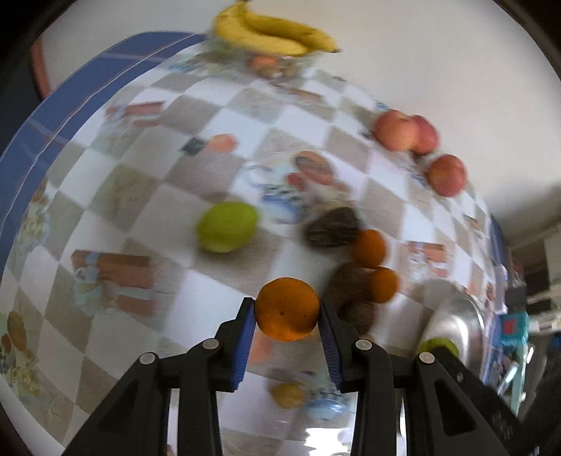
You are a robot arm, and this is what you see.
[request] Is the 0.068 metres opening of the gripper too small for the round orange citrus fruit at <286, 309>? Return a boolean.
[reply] False
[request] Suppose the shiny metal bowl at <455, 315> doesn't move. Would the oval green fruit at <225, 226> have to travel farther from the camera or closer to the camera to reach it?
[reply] Farther.
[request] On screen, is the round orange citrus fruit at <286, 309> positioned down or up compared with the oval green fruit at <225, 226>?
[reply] Down.
